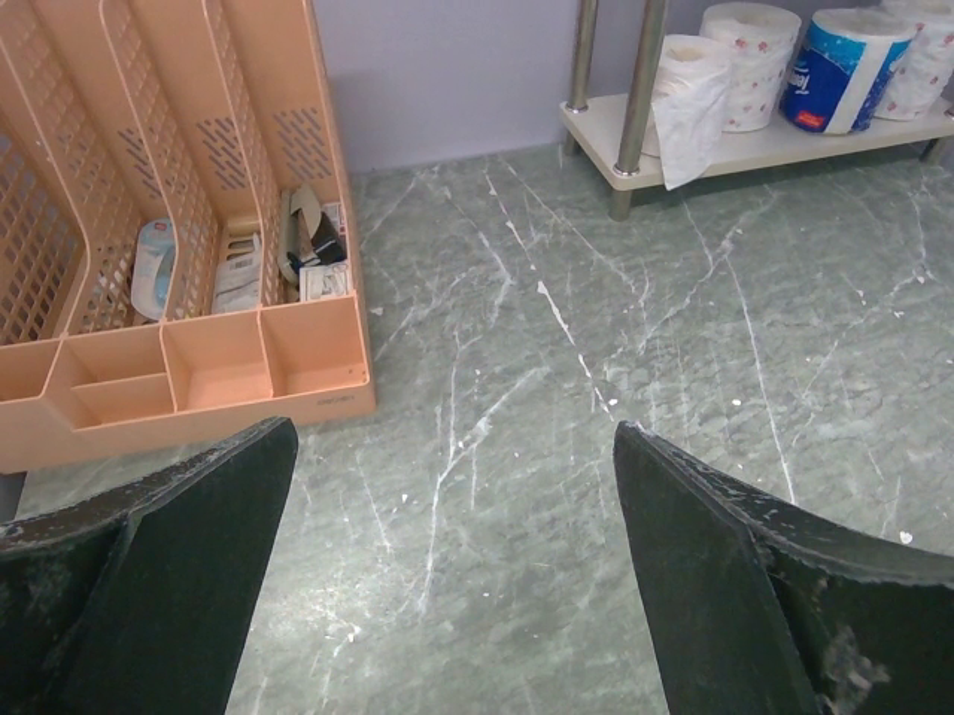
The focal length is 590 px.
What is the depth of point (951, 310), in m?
0.60
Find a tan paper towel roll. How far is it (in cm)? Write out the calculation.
Pixel: (690, 90)
Endpoints: (675, 186), (700, 38)
Span in pixels = √((700 - 675)² + (186 - 38)²) = 150 px
Physical span ≈ 16.6 cm
Distance = focal length · physical span / span in pixels = 590 · 16.6 / 150 = 65.3 cm
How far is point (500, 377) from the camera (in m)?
0.55
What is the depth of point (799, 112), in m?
0.71
